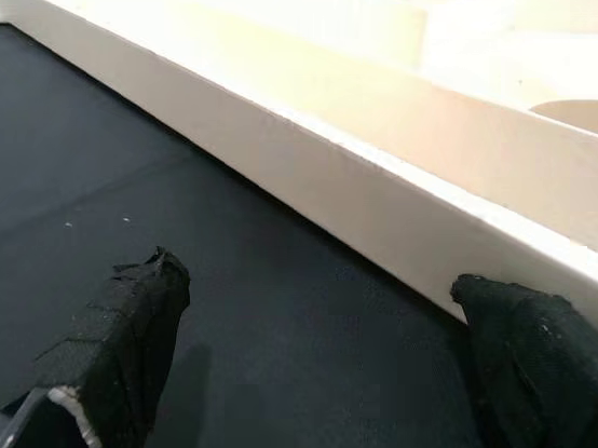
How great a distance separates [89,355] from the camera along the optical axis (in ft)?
0.200

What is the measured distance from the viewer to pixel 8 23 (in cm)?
34.5

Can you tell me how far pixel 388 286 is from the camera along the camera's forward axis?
141 millimetres

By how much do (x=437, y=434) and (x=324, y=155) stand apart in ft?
0.248

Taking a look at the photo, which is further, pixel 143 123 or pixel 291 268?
pixel 143 123

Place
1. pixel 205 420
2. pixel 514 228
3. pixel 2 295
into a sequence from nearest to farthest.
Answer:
pixel 514 228 < pixel 205 420 < pixel 2 295

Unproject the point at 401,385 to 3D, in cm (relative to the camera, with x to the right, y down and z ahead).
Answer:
(2.8, 4.4, 11.9)

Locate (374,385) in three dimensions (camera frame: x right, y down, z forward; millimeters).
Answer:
(20, 44, 120)

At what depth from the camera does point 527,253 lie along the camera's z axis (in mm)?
86

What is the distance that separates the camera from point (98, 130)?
0.229 m

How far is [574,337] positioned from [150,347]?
6.9cm

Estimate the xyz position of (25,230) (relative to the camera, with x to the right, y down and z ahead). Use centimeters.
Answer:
(-10.9, 0.3, 17.4)

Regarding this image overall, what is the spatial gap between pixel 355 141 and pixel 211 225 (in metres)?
0.082

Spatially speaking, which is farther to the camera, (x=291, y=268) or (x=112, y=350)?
(x=291, y=268)

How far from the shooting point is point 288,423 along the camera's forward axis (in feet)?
0.372

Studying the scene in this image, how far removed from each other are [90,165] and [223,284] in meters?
0.105

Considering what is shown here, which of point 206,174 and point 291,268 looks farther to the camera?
point 206,174

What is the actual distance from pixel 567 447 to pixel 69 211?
184 millimetres

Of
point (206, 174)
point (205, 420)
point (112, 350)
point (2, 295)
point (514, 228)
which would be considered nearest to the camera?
point (112, 350)

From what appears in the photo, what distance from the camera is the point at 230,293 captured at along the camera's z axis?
146mm

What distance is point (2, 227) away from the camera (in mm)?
175

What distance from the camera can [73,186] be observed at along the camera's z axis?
7.68 inches
